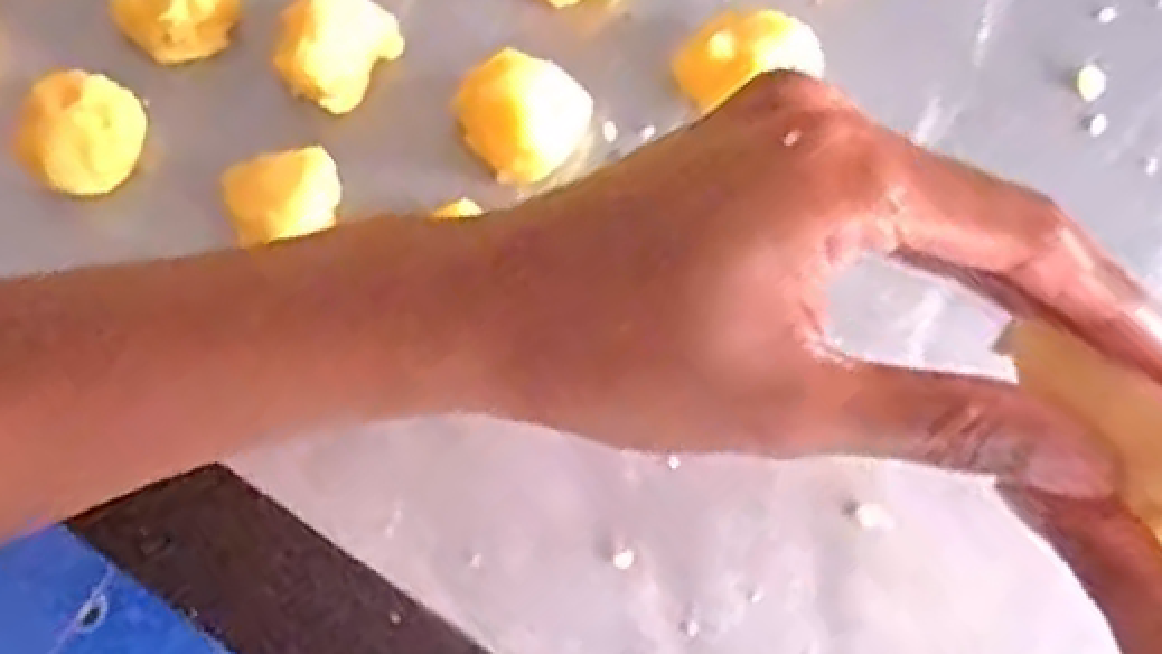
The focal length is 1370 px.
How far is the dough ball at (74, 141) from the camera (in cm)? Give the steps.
Opposite edges: (17, 133), (147, 133)
Actual span ~ 3.6 cm
Span in pixels = 147 - 17 = 130 px
Depth = focal length * actual span / span in pixels = 1370 * 3.6 / 130 = 37.9 cm
